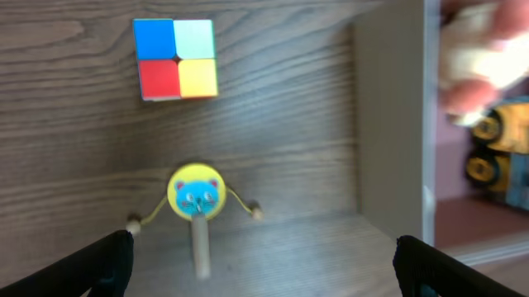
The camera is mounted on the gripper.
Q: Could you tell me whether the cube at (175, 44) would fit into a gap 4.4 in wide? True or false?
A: true
